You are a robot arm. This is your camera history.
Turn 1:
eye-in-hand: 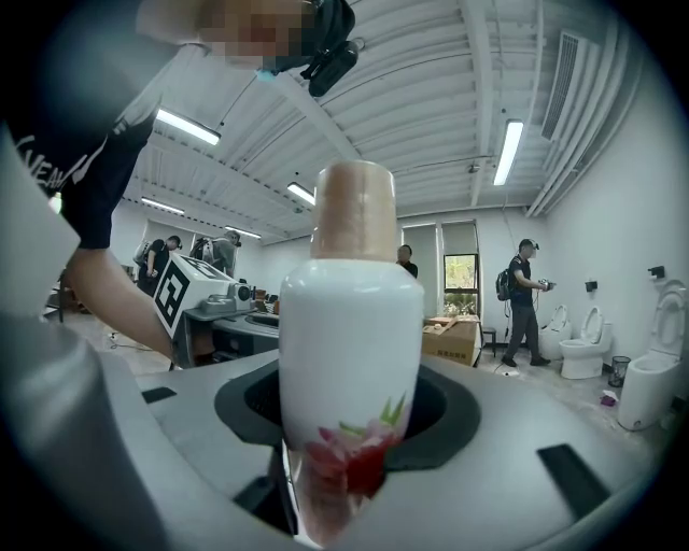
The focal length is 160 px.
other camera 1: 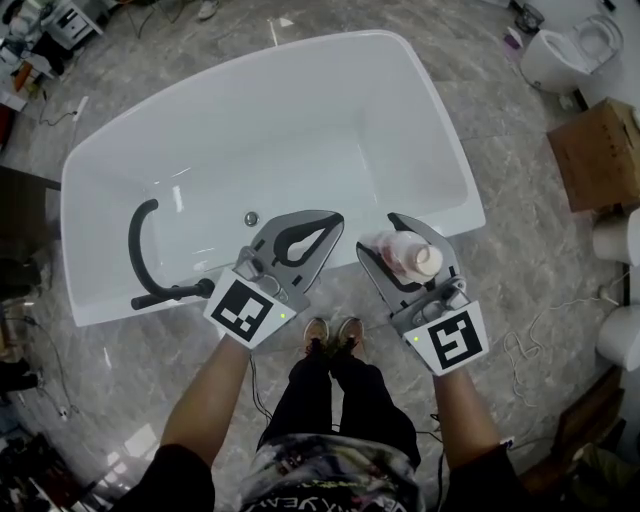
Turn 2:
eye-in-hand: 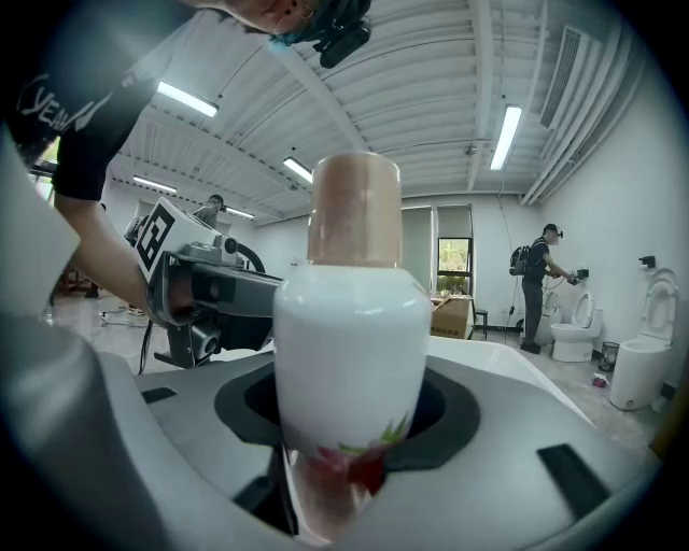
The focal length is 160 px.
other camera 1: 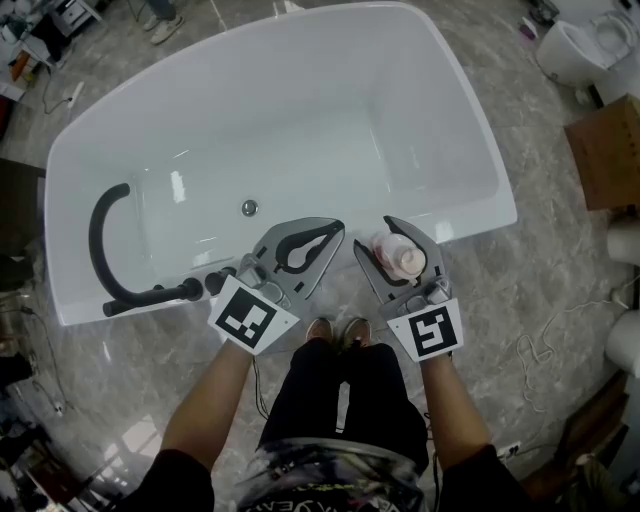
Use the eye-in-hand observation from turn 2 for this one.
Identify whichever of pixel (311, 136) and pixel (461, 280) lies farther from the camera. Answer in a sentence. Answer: From the camera's viewpoint, the farther of pixel (311, 136) and pixel (461, 280) is pixel (461, 280).
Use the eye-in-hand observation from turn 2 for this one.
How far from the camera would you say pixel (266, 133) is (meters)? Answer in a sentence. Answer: The z-distance from the camera to pixel (266, 133) is 2.09 metres.
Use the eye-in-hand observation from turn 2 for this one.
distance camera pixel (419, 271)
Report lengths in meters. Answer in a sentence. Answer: Measured from the camera, pixel (419, 271) is 3.51 metres away.
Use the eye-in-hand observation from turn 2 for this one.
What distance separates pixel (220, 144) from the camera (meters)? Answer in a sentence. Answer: From the lens, pixel (220, 144) is about 2.10 metres away.
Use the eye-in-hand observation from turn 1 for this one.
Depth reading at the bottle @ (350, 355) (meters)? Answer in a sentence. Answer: The bottle @ (350, 355) lies at roughly 0.06 metres from the camera.
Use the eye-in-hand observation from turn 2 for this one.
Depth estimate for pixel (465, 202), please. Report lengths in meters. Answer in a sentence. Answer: The range from the camera to pixel (465, 202) is 3.00 metres.
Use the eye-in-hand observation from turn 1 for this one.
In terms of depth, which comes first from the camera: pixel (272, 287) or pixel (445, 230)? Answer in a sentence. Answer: For pixel (272, 287) versus pixel (445, 230), closer to the camera is pixel (445, 230).
